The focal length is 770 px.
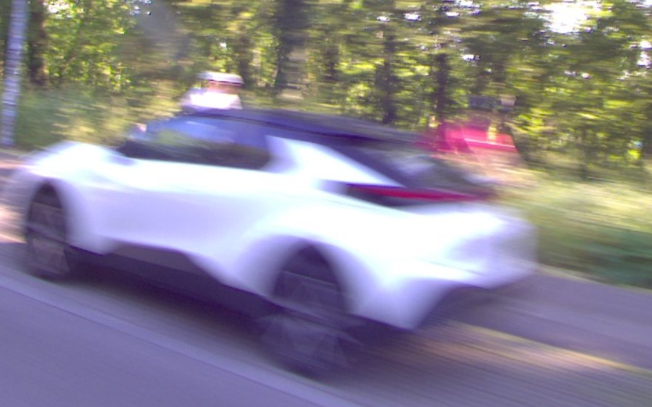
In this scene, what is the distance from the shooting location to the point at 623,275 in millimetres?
8440

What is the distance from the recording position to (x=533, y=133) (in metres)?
28.5

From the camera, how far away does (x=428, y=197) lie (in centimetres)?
465

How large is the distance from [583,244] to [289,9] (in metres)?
6.27

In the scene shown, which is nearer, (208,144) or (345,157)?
(345,157)

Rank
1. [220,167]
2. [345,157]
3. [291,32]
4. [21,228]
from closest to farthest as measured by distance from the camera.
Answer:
[345,157] < [220,167] < [21,228] < [291,32]

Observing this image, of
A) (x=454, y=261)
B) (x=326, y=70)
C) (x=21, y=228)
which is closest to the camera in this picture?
(x=454, y=261)

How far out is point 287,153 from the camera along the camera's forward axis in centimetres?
505

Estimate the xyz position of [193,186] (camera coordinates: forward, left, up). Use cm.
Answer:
(541, 92, 12)

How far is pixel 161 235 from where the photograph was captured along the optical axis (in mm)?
5525

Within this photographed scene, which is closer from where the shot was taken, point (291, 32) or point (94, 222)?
point (94, 222)

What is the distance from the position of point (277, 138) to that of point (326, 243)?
0.97m

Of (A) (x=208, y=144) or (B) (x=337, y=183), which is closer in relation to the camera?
(B) (x=337, y=183)

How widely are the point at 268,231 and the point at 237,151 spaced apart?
0.61 meters

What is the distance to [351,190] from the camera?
188 inches

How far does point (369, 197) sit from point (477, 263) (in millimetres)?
808

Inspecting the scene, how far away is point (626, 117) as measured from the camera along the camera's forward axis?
17164 mm

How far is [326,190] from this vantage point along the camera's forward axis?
15.9 feet

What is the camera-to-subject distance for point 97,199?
5935mm

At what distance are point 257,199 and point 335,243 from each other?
704mm

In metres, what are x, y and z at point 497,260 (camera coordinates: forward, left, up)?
(5.11, -1.12, -0.35)

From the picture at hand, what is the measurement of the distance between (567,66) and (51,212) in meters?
18.9

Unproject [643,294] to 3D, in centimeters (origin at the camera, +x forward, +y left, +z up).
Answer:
(808, -329, -89)
